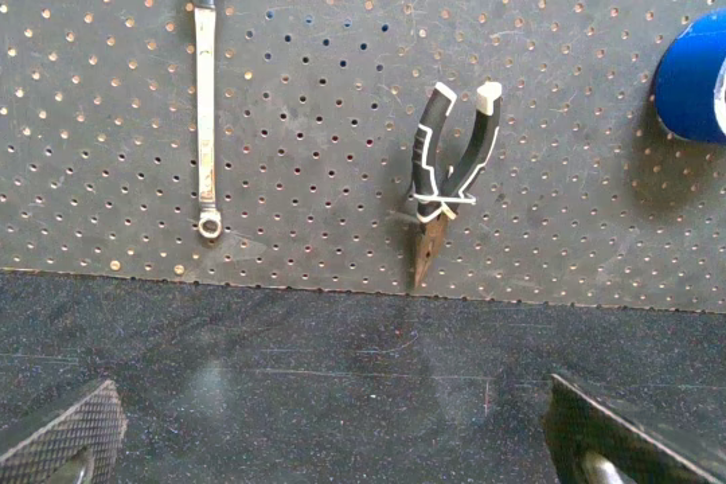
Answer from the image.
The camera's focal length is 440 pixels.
(1) how far till the fingertips are even with the wrench at pixel (x=203, y=38)
Reply in plain English.
Solution: The wrench at pixel (x=203, y=38) is 23.9 cm ahead.
(2) As viewed from the wrist camera, by how much is the wrench at pixel (x=203, y=38) above or below the gripper's line? Reply in plain English.
Solution: Just 6.7 cm up.
(3) Is the pliers at pixel (x=442, y=180) sitting left or right of the fingertips? Reply in plain English.
Solution: Going by the photo, right.
